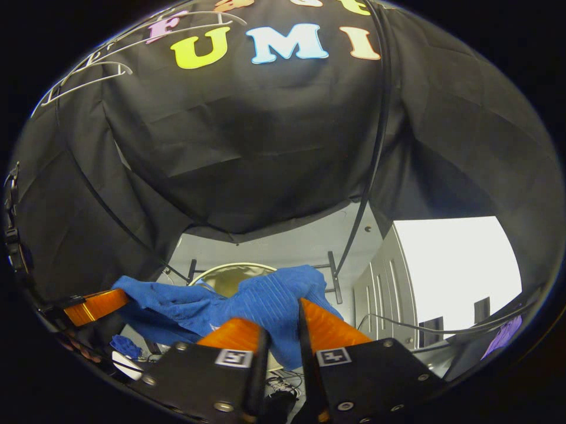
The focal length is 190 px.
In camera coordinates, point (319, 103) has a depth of 0.776 meters.
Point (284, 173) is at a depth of 1.037 meters.
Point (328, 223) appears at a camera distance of 1.243 meters.
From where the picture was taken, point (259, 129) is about 0.849 meters away.
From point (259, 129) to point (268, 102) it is 0.165 meters.
